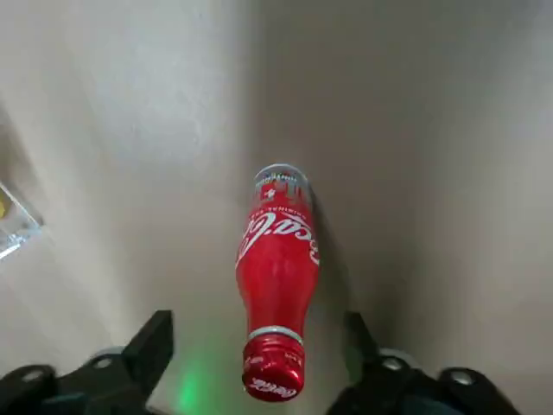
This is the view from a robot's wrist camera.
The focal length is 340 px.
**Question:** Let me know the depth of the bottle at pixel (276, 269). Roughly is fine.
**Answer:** 19 cm

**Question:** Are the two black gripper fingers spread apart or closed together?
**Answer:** Spread apart

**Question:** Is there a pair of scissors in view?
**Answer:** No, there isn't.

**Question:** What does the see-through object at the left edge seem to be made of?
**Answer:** It seems to be made of clear plastic or glass.

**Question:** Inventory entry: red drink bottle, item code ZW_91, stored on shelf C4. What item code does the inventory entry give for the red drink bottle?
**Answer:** ZW_91

